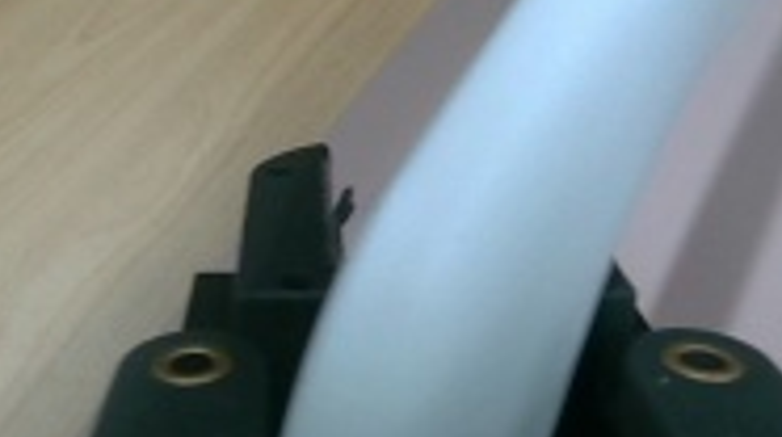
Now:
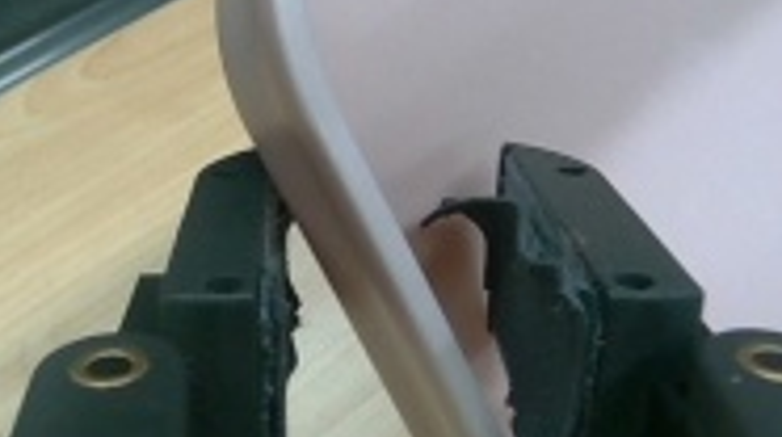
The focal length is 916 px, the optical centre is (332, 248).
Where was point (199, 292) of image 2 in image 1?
on the gripper
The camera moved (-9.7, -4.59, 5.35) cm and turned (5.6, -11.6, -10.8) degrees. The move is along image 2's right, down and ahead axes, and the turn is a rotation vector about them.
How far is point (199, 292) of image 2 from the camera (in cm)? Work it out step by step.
Same point in image 1: it moves with the camera, so can't triangulate
Estimated depth ≈ 8.2 cm
